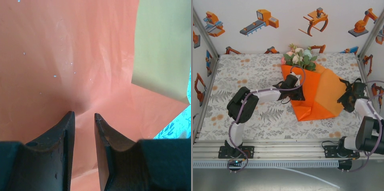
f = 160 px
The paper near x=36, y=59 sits 7 centimetres from the gripper's fingertips.
